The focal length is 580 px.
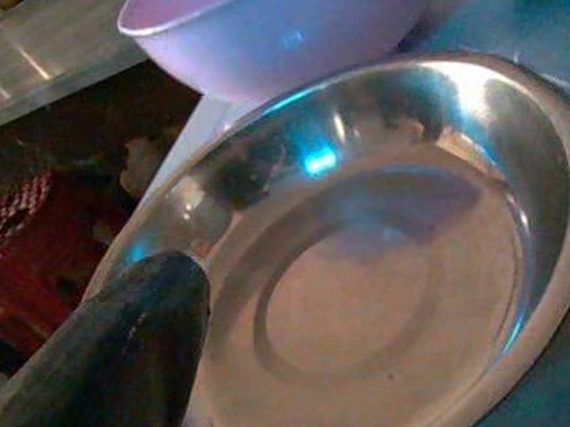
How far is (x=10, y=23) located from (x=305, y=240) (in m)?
0.876

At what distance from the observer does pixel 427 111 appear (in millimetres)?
167

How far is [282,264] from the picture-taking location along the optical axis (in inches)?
7.34

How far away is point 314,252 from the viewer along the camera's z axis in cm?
18.3

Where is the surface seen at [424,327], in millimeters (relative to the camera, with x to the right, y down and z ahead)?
(34, 28, 138)

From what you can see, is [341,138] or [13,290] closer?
[341,138]

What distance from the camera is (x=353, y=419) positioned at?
0.130 m

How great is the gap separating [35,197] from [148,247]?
3.253 ft

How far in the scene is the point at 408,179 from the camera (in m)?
0.172

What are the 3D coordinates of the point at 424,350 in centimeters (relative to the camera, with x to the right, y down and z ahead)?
(3.3, 3.2, 13.3)

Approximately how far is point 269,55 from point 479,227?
0.092 m

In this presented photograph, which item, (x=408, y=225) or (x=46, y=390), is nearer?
(x=46, y=390)

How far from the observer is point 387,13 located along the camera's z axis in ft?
0.657

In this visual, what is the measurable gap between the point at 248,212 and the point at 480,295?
0.092m

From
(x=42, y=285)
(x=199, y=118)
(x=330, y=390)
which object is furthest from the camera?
(x=42, y=285)

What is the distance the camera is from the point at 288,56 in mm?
197

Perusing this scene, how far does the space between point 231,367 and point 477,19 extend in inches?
5.92

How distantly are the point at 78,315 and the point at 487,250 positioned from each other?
99mm

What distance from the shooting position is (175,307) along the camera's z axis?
8.6 cm

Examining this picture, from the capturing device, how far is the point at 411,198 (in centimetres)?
16.8

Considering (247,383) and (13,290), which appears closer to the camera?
(247,383)

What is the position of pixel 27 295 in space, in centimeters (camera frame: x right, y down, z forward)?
(-43.9, 14.3, 104.4)

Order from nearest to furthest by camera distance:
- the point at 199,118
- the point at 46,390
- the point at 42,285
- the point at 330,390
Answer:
1. the point at 46,390
2. the point at 330,390
3. the point at 199,118
4. the point at 42,285
